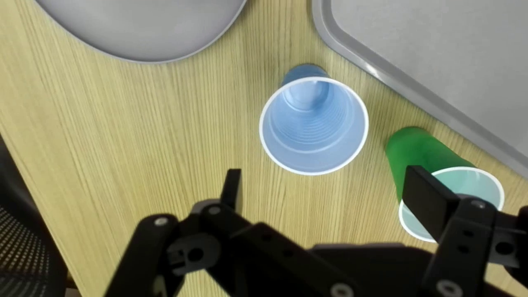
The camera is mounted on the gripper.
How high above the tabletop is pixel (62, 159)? Roughly 0.0 cm.
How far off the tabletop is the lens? Roughly 35.4 cm.
